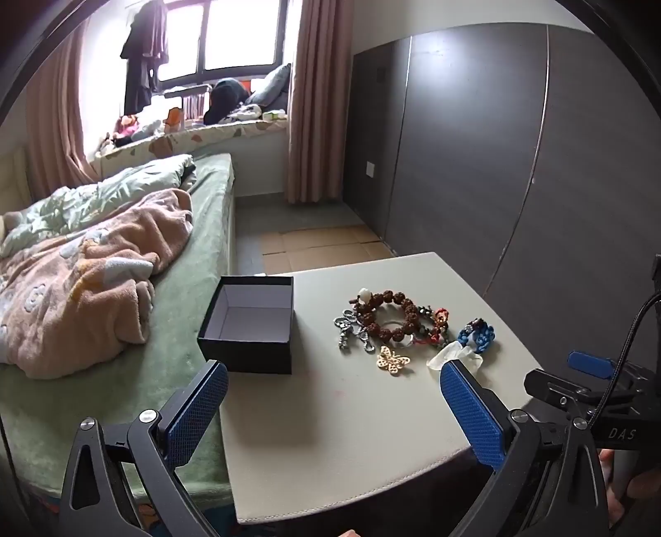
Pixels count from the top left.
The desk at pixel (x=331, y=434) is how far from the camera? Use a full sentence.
The estimated depth of the desk at pixel (x=331, y=434) from the camera is 22.9 centimetres.
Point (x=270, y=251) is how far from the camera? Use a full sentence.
The estimated depth of point (x=270, y=251) from the camera is 130.8 centimetres.
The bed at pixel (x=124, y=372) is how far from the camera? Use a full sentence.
The estimated depth of the bed at pixel (x=124, y=372) from the camera is 24.4 centimetres.
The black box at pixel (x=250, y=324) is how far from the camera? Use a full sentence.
The estimated depth of the black box at pixel (x=250, y=324) from the camera is 33.7 centimetres.
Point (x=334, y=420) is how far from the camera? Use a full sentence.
The estimated depth of point (x=334, y=420) from the camera is 24.3 centimetres.
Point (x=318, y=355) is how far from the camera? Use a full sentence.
The estimated depth of point (x=318, y=355) from the camera is 31.1 centimetres.
